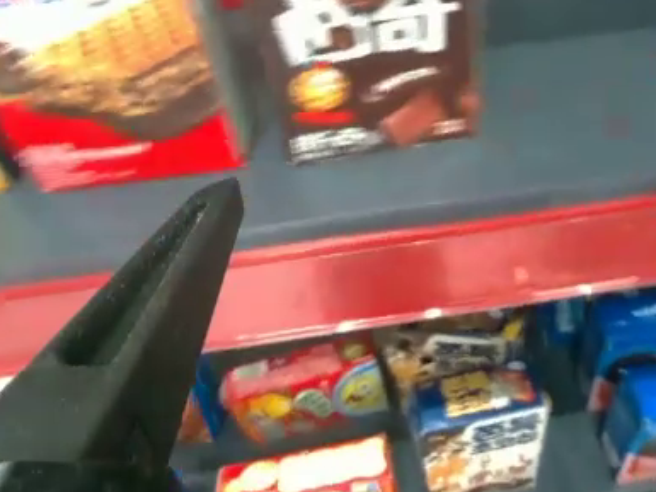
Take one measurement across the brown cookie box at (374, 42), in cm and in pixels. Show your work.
Real size ≈ 9.0 cm
Opposite edges: (258, 42), (476, 42)
Apparent size = 476 − 258 = 218 px
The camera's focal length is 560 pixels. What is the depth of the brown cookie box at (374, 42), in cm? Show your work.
Distance from the camera = focal length × real size ÷ apparent size = 560 × 9.0 ÷ 218 = 23.1 cm
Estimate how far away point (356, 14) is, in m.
0.219
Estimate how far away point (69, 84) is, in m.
0.231
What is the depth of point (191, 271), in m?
0.099
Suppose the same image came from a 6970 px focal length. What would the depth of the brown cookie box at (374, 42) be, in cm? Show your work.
Distance from the camera = focal length × real size ÷ apparent size = 6970 × 9.0 ÷ 218 = 287.8 cm
